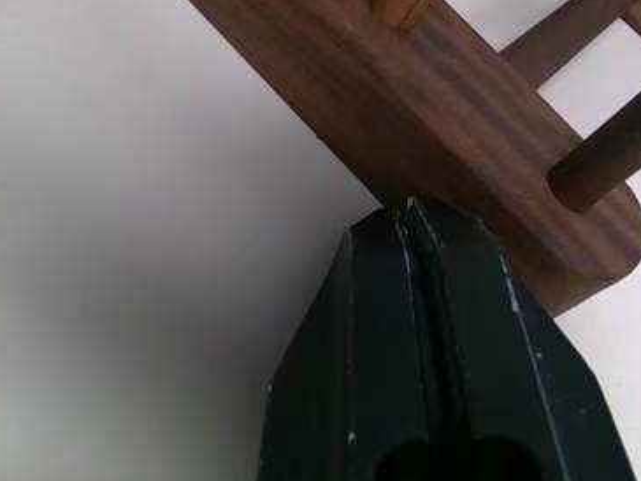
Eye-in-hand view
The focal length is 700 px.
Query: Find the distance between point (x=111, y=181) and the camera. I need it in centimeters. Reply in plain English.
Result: Point (x=111, y=181) appears at a camera distance of 9.5 centimeters.
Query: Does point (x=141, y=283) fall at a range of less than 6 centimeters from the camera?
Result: no
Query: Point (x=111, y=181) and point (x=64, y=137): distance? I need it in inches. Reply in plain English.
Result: Point (x=64, y=137) lies at a distance from point (x=111, y=181) of about 0.4 inches.
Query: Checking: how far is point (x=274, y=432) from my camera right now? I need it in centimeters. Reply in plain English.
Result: Point (x=274, y=432) is at a depth of 6.2 centimeters.
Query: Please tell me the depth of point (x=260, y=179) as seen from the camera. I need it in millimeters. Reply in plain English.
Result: Seen from the camera, point (x=260, y=179) lies at a depth of 102 millimeters.
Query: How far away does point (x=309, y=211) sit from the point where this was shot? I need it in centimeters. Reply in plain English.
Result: The depth of point (x=309, y=211) is 10.3 centimeters.
